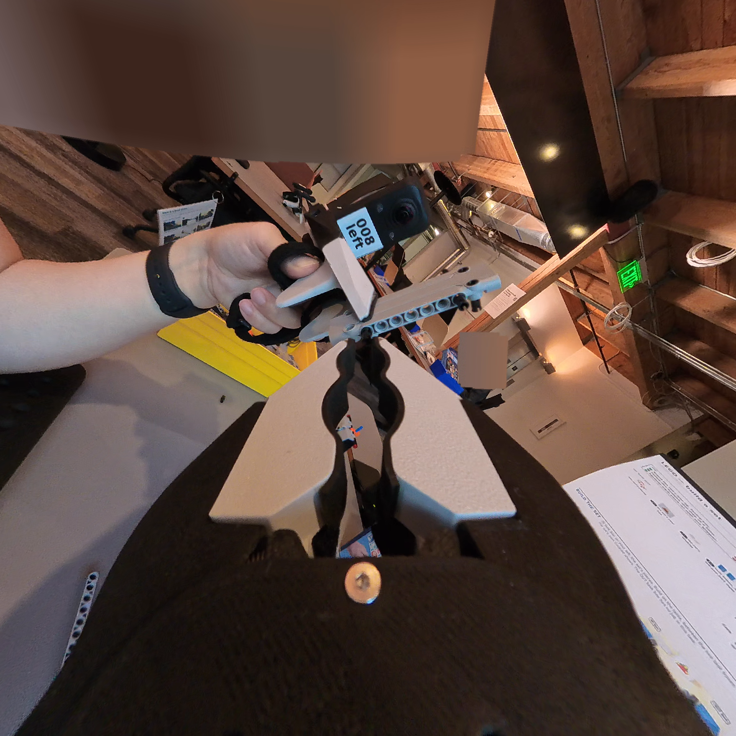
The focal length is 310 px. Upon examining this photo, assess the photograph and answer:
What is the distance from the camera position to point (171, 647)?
0.043 m

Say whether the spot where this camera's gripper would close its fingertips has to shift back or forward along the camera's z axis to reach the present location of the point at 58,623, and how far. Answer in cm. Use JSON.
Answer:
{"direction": "forward", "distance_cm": 9.1}

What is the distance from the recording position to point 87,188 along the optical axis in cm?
183.7

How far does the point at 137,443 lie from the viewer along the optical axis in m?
0.381

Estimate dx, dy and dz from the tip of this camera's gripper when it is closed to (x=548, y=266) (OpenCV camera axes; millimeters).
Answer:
(2035, -1130, 3329)

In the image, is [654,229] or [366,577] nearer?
[366,577]

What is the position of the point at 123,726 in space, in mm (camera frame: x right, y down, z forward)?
(-30, 43, 37)

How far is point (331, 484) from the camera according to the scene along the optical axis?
71 millimetres

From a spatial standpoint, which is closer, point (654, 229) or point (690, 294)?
point (654, 229)

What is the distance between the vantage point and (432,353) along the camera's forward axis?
3.053 metres

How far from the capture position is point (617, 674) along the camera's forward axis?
0.041 metres

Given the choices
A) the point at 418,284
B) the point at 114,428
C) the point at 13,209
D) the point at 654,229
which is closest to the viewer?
the point at 418,284

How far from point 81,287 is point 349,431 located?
419 mm

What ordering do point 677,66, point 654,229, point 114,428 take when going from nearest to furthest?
point 114,428, point 677,66, point 654,229

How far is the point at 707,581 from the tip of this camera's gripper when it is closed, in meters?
0.562

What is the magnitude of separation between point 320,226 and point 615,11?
3.590m

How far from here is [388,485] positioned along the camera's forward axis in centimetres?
7.4

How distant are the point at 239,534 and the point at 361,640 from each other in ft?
0.100

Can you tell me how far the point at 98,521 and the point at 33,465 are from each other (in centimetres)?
8.0

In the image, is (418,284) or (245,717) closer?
(245,717)

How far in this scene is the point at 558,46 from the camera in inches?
88.38

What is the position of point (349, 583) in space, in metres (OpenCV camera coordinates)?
(-0.003, 0.036, 0.051)

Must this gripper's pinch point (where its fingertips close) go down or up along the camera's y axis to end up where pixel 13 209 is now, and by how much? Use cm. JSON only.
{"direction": "up", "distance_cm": 68.2}

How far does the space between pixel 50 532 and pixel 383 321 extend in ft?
1.167

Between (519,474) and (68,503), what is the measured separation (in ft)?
1.334

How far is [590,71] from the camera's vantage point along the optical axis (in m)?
2.370

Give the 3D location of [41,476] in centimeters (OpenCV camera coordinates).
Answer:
(-31.0, 10.3, 29.3)
